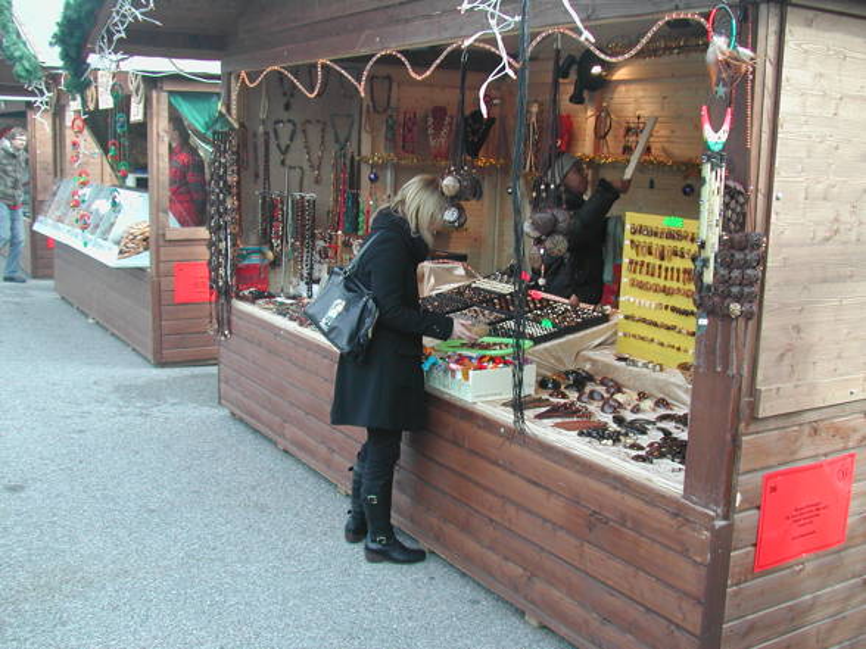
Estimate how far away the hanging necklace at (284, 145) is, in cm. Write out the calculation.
Edges: (284, 118), (284, 166)
Actual size: about 38.2 cm
Size in the image = 166 - 118 = 48 px
Focal length: about 930 px
Distance = focal length * actual size / size in the image = 930 * 38.2 / 48 = 740.1 cm
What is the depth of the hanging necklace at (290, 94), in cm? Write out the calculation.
Edges: (289, 79), (290, 111)
Actual size: about 26.0 cm
Size in the image = sqrt((290 - 289)^2 + (111 - 79)^2) = 32 px
Distance = focal length * actual size / size in the image = 930 * 26.0 / 32 = 755.6 cm
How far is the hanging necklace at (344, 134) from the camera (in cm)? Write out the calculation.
Edges: (339, 114), (345, 150)
Actual size: about 30.8 cm
Size in the image = sqrt((345 - 339)^2 + (150 - 114)^2) = 36 px
Distance = focal length * actual size / size in the image = 930 * 30.8 / 36 = 795.7 cm
